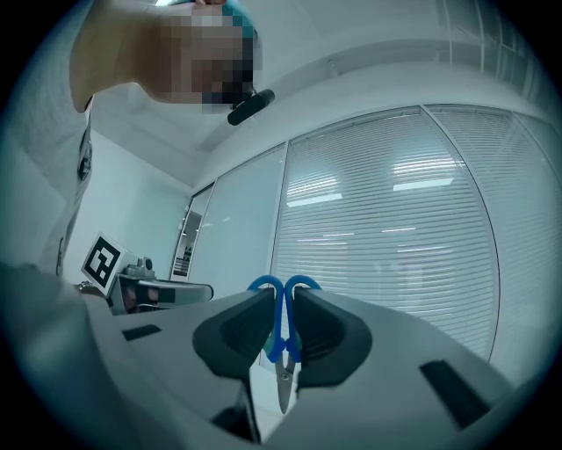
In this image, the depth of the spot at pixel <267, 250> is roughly 757 millimeters.
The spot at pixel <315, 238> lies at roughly 640 millimeters from the camera.
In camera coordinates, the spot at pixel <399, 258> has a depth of 407 millimeters.
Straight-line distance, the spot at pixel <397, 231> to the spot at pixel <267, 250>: 653 millimeters.
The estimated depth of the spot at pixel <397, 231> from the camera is 444 millimeters.
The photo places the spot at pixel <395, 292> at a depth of 375 millimeters.
